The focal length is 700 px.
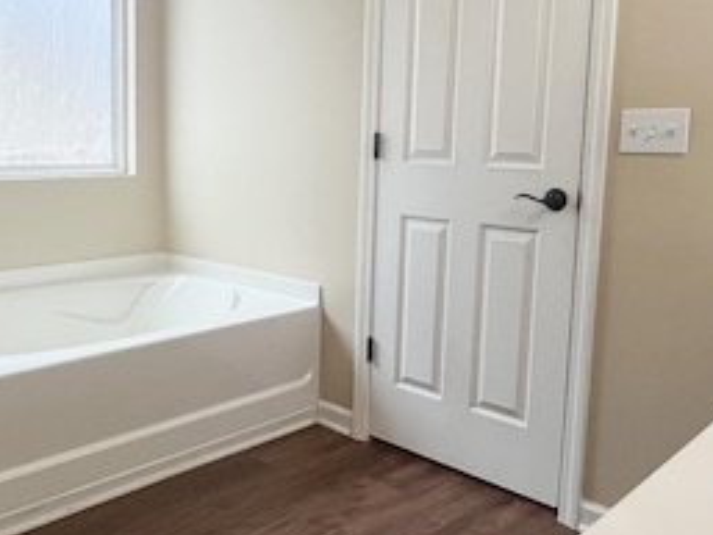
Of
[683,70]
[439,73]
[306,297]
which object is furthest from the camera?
[306,297]

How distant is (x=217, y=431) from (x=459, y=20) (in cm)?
154

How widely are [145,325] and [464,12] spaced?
1.78 meters

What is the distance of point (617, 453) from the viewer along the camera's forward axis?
2.07m

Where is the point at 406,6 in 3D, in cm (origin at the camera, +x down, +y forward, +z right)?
(-85, 224, 14)

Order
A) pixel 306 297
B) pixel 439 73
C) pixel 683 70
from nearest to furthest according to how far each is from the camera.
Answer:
pixel 683 70 → pixel 439 73 → pixel 306 297

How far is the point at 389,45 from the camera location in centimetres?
230

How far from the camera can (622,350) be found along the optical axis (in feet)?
6.64

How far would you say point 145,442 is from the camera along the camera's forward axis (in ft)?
7.08

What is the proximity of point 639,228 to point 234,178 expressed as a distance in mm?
1581

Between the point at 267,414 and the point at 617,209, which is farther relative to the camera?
the point at 267,414

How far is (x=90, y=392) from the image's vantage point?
1.99 meters

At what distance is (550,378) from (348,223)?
86 cm

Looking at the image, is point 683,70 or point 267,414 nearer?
point 683,70

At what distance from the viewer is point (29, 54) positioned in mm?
2697

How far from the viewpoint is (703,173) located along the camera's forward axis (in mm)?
1830

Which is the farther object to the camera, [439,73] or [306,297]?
[306,297]

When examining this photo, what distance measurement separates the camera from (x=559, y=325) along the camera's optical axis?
210 cm

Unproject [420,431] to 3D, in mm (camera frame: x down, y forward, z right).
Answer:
(537, 2460, 187)

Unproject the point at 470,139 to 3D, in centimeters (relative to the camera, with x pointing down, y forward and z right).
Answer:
(-40, 218, 32)

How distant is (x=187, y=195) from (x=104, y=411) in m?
1.31

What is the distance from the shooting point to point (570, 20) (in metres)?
1.94

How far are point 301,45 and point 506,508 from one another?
1.70m
